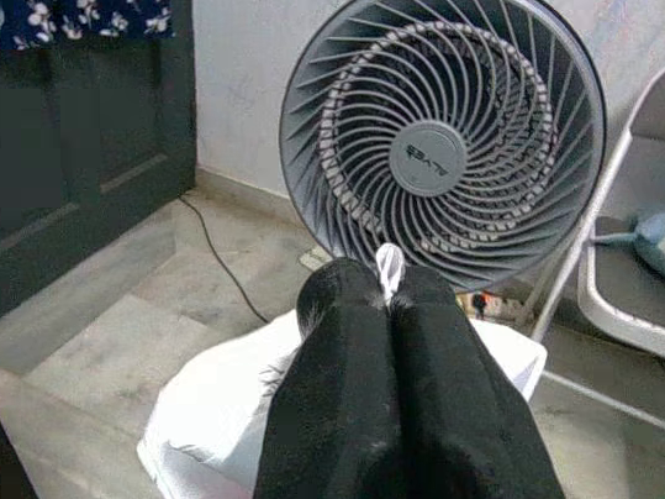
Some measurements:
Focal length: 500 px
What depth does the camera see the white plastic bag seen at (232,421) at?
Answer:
0.097 m.
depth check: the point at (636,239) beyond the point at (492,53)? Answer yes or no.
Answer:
Yes.
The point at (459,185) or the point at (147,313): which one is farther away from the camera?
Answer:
The point at (147,313).
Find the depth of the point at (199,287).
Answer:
1.198 m.
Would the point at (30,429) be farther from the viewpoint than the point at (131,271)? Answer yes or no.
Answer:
No.
